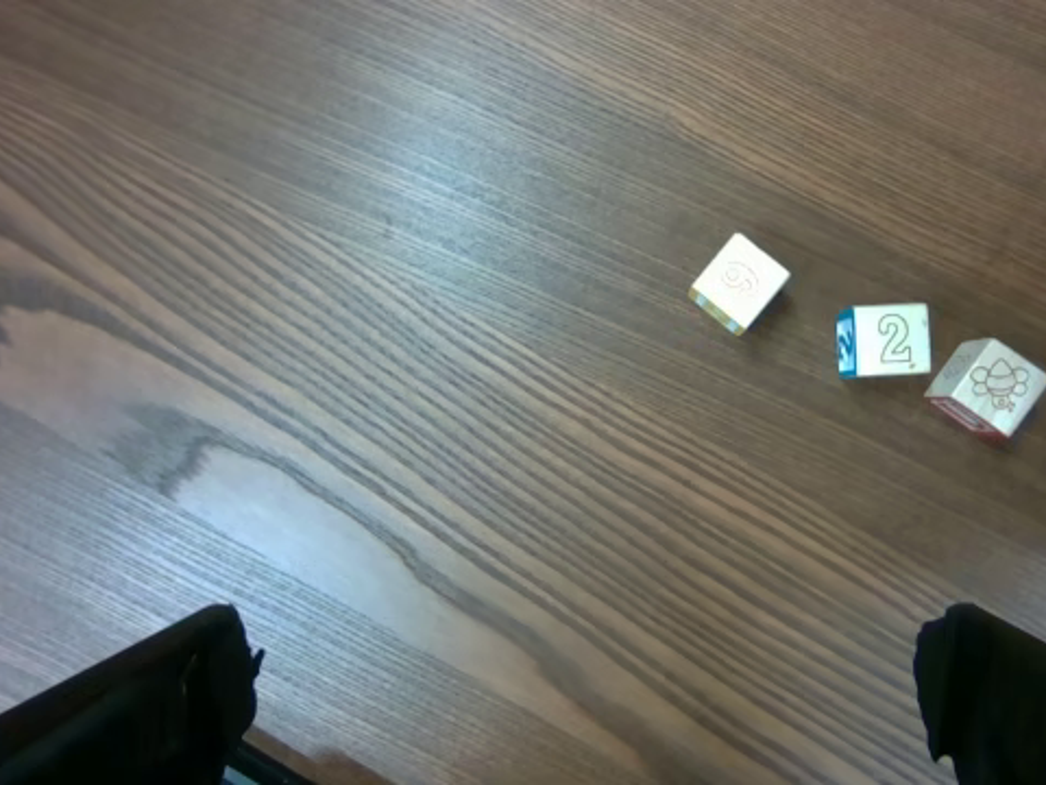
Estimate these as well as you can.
1. Should a rope on the plain cube near (742,280) be pulled rightwards to centre it in the frame?
no
2. If the plain cube near (742,280) were knocked straight sideways toward the farther of the photo's left and right edges, which edge would it head for, left or right?
left
3. In an upside-down mirrored copy of this picture, flipped only top to bottom, which half holds the picture cube near (990,384): right or left?
right
